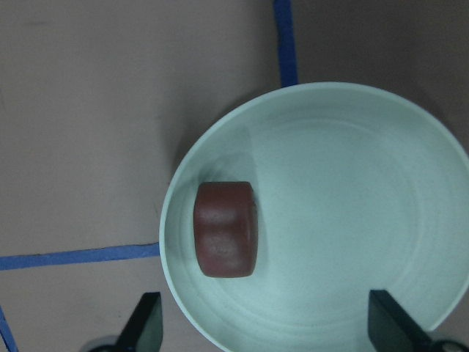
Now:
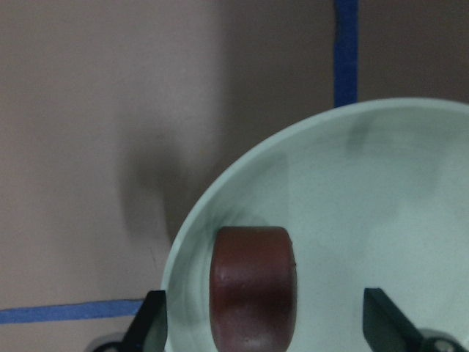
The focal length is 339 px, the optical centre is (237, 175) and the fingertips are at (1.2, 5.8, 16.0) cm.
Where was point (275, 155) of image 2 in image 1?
[239, 127]
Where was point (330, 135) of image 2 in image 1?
[278, 111]
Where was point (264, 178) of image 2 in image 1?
[233, 146]
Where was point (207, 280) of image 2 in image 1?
[192, 221]
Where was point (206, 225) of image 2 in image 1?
[190, 182]
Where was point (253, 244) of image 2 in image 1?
[223, 192]
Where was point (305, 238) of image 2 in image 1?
[268, 192]
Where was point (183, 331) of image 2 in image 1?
[178, 263]
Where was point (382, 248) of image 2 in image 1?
[327, 199]
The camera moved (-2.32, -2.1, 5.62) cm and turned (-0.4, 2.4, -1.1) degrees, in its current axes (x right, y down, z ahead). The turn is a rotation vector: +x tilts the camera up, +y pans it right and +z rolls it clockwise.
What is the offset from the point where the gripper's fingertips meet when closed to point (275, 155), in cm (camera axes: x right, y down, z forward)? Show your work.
Match in image 1: (239, 127)
Lens distortion: small
With the camera's turn undone = (239, 127) rotated by (0.4, -2.4, 1.1) degrees = (226, 124)
Parallax in x = 226 - 275 = -49 px
Pixels from centre = 226 - 237 = -11 px
Depth = (focal length × move right - pixels from centre × move ahead) / parallax = (339 × (-2.32) - (-11) × 5.62) / (-49) = (-786.48 - (-61.82)) / (-49) = -724.66 / (-49) = 14.8 cm
Right of the camera = (x - centre x) × depth / focal length = (275 - 237) × 14.8 / 339 = 1.7 cm
Down from the camera = (y - centre y) × depth / focal length = (155 - 175) × 14.8 / 339 = -0.9 cm
Offset = (right, down, depth) - fingertips = (1.7, -0.9, 14.8) - (1.2, 5.8, 16.0) = (0.5, -6.7, -1.2) cm
Is that point where the fingertips would close? no
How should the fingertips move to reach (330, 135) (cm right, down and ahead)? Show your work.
Match in image 1: (278, 111)
Lens distortion: small
With the camera's turn undone = (278, 111) rotated by (0.4, -2.4, 1.1) degrees = (265, 109)
Parallax in x = 265 - 330 = -65 px
Pixels from centre = 265 - 237 = 28 px
Depth = (focal length × move right - pixels from centre × move ahead) / parallax = (339 × (-2.32) - 28 × 5.62) / (-65) = (-786.48 - 157.36) / (-65) = -943.84 / (-65) = 14.5 cm
Right of the camera = (x - centre x) × depth / focal length = (330 - 237) × 14.5 / 339 = 4.0 cm
Down from the camera = (y - centre y) × depth / focal length = (135 - 175) × 14.5 / 339 = -1.7 cm
Offset = (right, down, depth) - fingertips = (4.0, -1.7, 14.5) - (1.2, 5.8, 16.0) = (2.8, -7.5, -1.5) cm
Is that point where the fingertips would close? no
